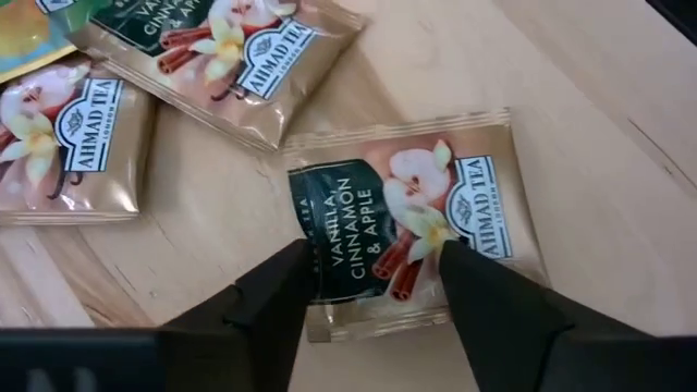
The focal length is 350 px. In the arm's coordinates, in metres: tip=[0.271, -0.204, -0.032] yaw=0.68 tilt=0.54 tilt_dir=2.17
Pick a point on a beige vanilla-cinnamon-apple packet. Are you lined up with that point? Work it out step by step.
Beige vanilla-cinnamon-apple packet: at (408, 219)
Going straight down, the gripper lands at: (383, 260)
Error right in the picture ≈ 0.007 m
Error up in the picture ≈ 0.012 m
Picture right, in the arm's axes = (cos(yaw), sin(yaw)) = (cos(0.68), sin(0.68)) = (0.778, 0.629)
Picture up, in the arm's axes = (-sin(yaw), cos(yaw)) = (-0.629, 0.778)
Move = error right × picture right + error up × picture up = 0.007 × (0.778, 0.629) + 0.012 × (-0.629, 0.778) = (-0.002, 0.014) m
Goal = tip + move = (0.271, -0.204) + (-0.002, 0.014) = (0.269, -0.190) m
Distance to move = √((-0.002)² + 0.014²) = 0.014 m
Lined up (within 0.02 m)? 0.014 < 0.02, so yes
